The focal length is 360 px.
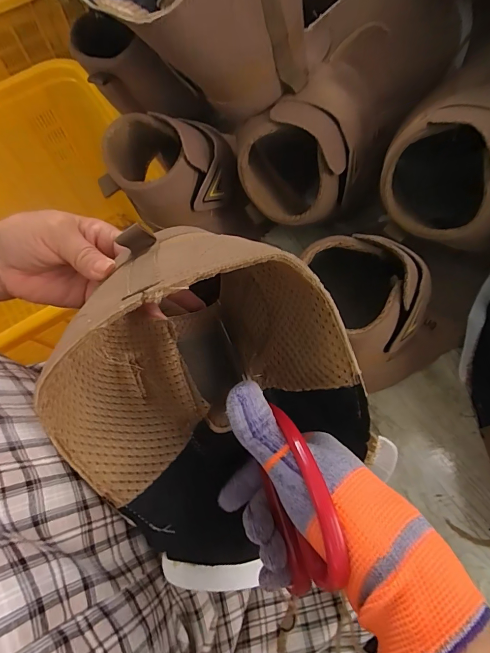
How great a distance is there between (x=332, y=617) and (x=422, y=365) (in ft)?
0.838

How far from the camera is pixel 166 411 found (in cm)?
24.5

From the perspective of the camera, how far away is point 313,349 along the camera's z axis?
220mm

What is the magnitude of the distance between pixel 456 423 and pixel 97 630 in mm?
341

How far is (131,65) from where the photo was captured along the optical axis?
1.183ft

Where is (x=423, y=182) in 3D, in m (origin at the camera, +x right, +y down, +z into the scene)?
(0.237, -0.191, 0.481)

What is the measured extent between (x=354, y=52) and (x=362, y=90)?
0.110ft

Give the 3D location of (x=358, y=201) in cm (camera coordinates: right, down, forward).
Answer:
(12.4, -13.5, 39.3)

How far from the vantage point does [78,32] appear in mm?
375

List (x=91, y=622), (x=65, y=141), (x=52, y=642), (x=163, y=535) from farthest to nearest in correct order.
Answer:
(x=65, y=141), (x=163, y=535), (x=91, y=622), (x=52, y=642)

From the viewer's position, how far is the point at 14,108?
0.741m

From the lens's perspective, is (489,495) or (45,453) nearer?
(45,453)

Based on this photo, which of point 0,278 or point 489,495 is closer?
point 0,278

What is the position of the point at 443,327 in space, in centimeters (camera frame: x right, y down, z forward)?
(20.3, 0.1, 37.0)

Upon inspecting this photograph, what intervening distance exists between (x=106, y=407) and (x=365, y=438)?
0.163m

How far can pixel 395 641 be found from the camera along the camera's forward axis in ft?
0.458

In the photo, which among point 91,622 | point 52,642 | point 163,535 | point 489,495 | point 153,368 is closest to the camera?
point 52,642

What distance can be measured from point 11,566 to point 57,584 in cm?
2.3

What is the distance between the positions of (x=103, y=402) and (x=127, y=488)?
0.175ft

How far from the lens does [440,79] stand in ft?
1.180

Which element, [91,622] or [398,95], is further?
[398,95]

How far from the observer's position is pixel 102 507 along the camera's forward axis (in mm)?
213

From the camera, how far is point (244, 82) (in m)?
0.305
